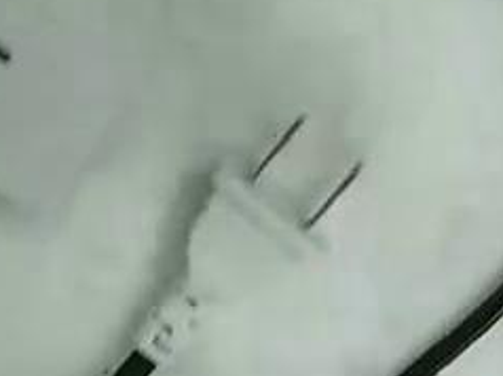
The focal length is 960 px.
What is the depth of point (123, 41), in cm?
17.1
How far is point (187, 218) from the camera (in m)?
0.18
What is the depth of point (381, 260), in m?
0.18
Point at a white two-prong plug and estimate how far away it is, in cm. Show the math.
Pixel: (254, 235)
Edges: (209, 201), (269, 285)
Size in pixels = √((269 - 209)² + (285 - 201)²) = 103 px
Actual size ≈ 1.8 cm
Depth = focal length × actual size / size in pixels = 960 × 1.8 / 103 = 16.8 cm
